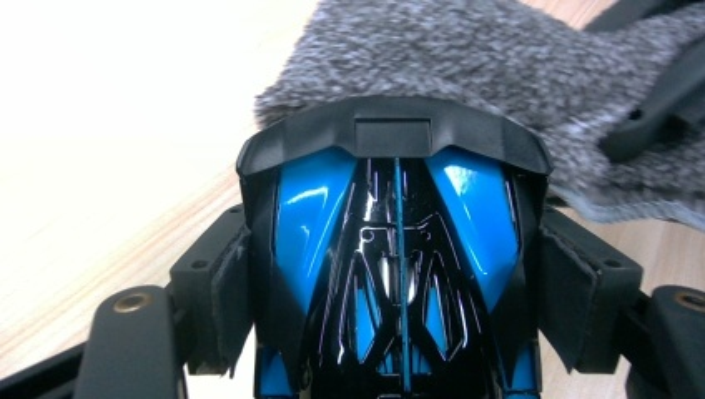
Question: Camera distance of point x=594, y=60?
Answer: approx. 93mm

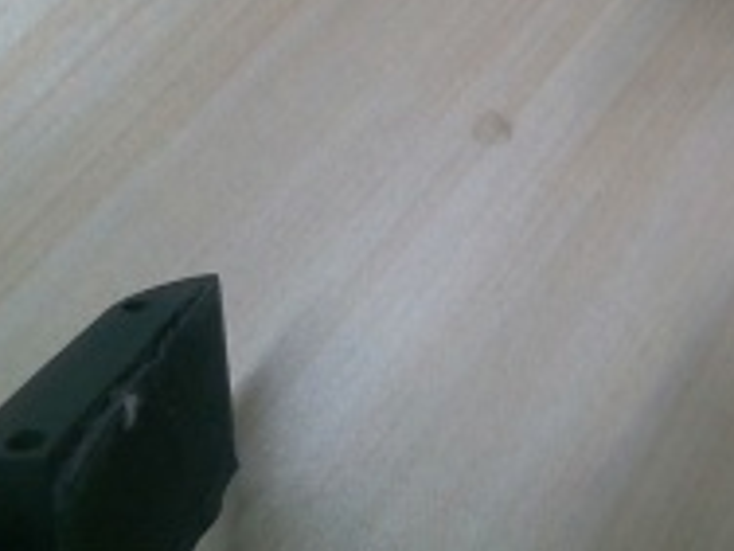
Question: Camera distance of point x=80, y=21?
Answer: approx. 143mm

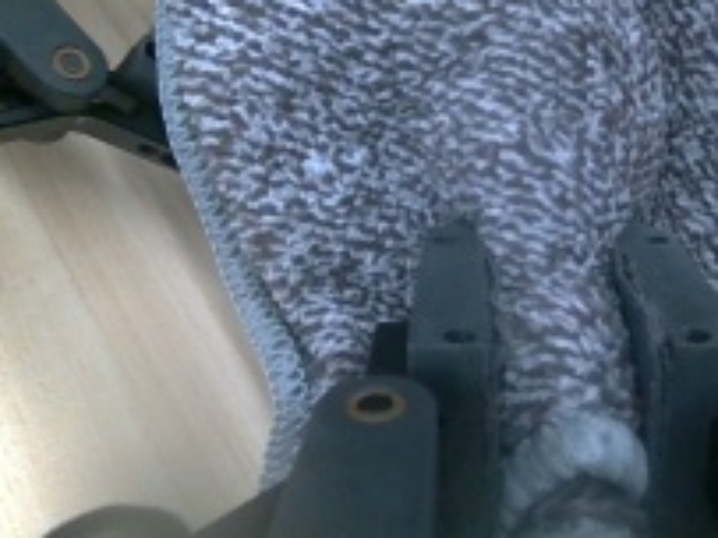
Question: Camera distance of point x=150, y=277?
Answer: approx. 149mm

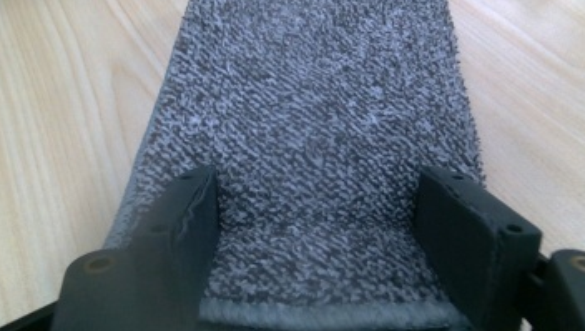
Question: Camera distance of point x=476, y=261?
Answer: approx. 69mm

